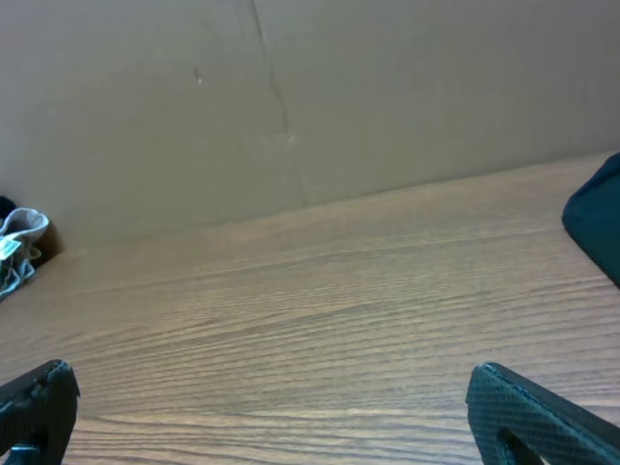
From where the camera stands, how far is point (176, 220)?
68.5 cm

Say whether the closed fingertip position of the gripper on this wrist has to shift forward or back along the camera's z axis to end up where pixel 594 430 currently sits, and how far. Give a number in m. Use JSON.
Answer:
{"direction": "back", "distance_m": 0.028}

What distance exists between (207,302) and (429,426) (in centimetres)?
27.9

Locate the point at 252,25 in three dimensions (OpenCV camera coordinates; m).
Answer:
(-0.073, -0.261, 0.520)

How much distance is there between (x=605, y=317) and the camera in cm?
33.0

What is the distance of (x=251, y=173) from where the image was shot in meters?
0.63

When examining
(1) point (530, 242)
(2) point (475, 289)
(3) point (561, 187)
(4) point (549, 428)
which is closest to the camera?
(4) point (549, 428)

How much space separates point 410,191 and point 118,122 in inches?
17.30

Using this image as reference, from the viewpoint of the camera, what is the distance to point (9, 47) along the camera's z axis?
1.818 feet

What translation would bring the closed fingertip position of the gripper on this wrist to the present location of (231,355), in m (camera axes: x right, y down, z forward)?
(-0.064, 0.081, 0.292)

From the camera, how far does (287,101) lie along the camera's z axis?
567 mm

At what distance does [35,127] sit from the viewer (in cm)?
61.7

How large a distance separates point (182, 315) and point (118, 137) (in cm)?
31.9

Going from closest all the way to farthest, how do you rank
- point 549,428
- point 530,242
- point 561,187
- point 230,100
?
point 549,428
point 530,242
point 561,187
point 230,100

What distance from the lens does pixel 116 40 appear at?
0.54 m

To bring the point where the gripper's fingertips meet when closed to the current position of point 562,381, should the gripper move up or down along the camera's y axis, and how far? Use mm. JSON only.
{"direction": "down", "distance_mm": 64}

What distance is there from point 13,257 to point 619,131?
0.89 meters

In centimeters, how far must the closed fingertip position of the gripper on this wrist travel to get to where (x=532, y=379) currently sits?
26.6

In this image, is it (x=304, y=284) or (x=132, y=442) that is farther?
(x=304, y=284)

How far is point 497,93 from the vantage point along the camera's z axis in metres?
0.54

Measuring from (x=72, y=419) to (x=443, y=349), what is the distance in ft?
0.97

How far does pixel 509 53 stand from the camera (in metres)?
0.52

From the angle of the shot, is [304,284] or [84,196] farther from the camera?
[84,196]

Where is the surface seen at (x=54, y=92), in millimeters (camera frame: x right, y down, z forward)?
(-378, -208, 585)

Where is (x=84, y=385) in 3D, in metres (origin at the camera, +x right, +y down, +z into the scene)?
(-0.224, 0.152, 0.395)

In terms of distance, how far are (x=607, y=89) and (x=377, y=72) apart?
273mm

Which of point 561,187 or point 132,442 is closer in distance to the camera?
point 132,442
